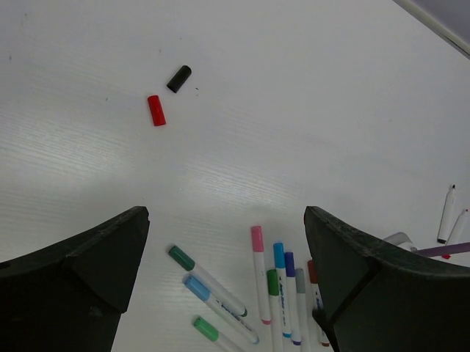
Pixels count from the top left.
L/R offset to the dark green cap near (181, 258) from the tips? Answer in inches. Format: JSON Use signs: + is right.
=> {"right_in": -2.1}
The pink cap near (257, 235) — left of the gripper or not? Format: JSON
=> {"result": false}
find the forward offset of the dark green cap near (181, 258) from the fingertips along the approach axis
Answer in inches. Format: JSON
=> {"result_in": 1.8}
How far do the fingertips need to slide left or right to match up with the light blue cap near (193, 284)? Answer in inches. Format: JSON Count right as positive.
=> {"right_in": -1.6}
